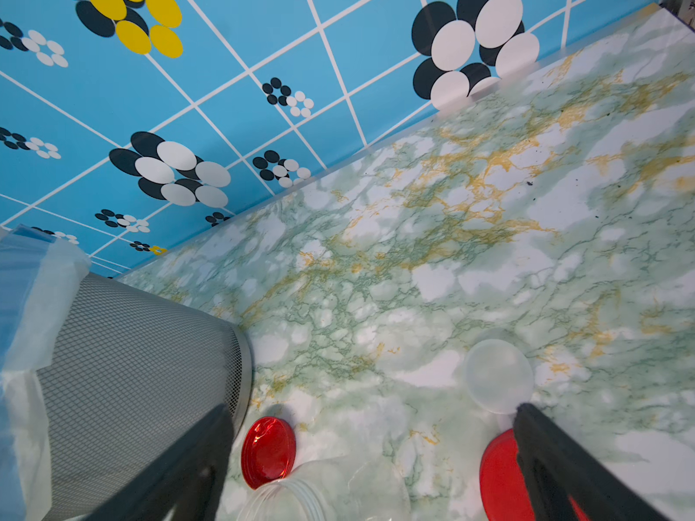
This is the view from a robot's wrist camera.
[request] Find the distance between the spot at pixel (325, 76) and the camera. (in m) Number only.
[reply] 0.389
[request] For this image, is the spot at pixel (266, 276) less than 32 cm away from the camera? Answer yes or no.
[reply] No
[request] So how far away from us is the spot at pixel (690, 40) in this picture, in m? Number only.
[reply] 0.273
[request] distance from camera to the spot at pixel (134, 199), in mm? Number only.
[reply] 578
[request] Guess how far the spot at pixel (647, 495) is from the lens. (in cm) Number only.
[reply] 17.9
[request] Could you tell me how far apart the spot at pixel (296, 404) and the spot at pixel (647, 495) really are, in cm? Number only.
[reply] 29.6
